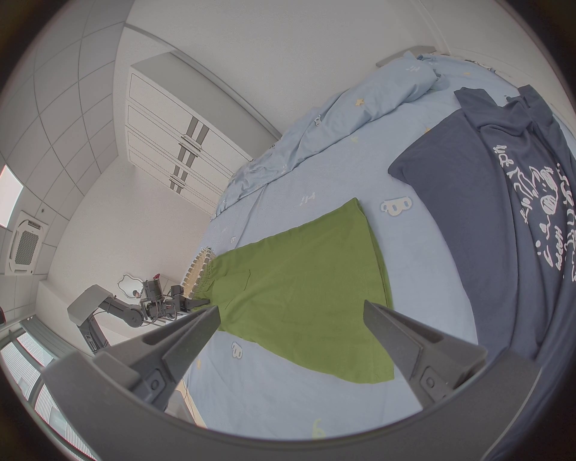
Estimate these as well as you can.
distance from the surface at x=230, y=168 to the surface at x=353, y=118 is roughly 133cm
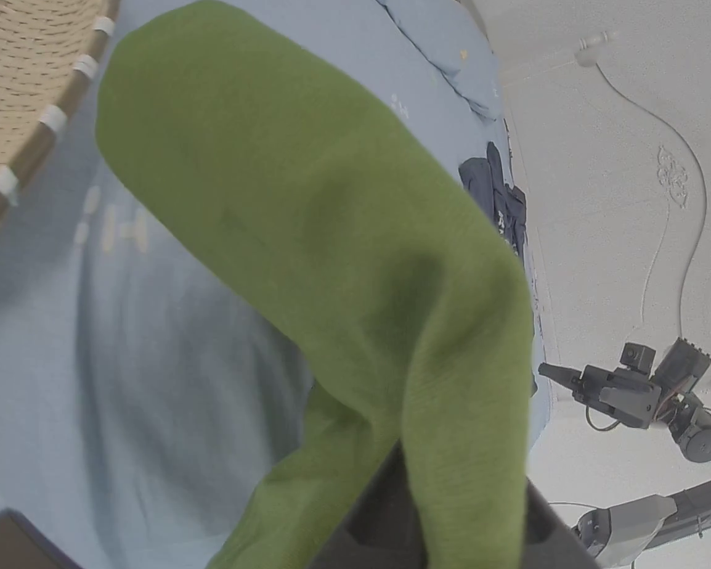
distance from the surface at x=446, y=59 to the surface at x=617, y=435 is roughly 119cm
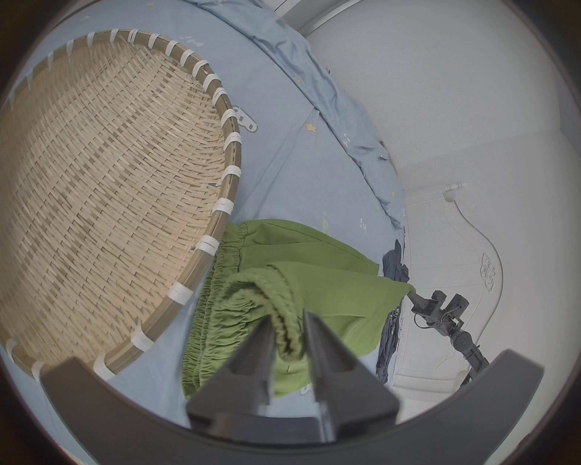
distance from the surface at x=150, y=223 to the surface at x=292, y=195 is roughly 19cm
